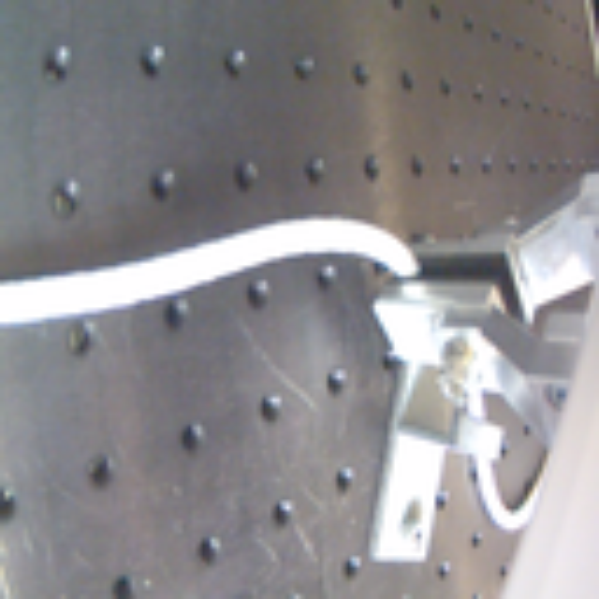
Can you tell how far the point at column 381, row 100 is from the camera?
6.7 inches.
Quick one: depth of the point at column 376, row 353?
6.6 inches.
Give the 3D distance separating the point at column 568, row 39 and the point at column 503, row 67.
4.2 inches.
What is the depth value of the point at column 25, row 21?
4.0 inches.
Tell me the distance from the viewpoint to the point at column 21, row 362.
4.0 inches.
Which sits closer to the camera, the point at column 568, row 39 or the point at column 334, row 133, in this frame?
The point at column 334, row 133.
